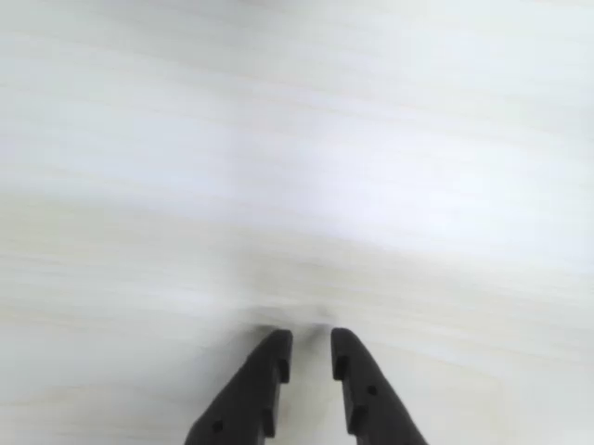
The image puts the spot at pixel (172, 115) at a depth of 12 cm.
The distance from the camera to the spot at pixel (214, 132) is 12 cm.
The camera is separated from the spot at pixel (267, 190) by 12 cm.
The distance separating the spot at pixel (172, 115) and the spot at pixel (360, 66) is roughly 7 cm.
